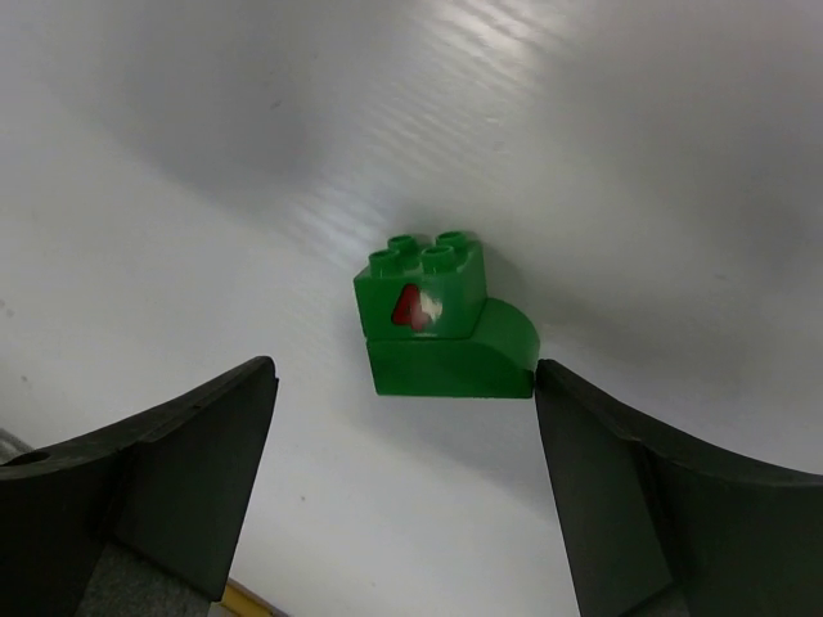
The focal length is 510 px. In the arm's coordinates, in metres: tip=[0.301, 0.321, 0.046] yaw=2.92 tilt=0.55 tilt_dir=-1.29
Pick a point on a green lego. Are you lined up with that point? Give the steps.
Green lego: at (441, 339)
Where the gripper would land: (403, 369)
Offset right in the image: about 0.012 m
Offset up in the image: about 0.011 m
Image right, in the arm's axes = (cos(yaw), sin(yaw)) = (cos(2.92), sin(2.92)) = (-0.976, 0.220)
Image up, in the arm's axes = (-sin(yaw), cos(yaw)) = (-0.220, -0.976)
Move = offset right * image right + offset up * image up = 0.012 * (-0.976, 0.220) + 0.011 * (-0.220, -0.976) = (-0.014, -0.008) m
Target = tip + move = (0.301, 0.321) + (-0.014, -0.008) = (0.287, 0.313) m
Length of the move = sqrt((-0.014)^2 + (-0.008)^2) = 0.016 m
Lined up (within 0.02 m)? 0.016 < 0.02, so yes
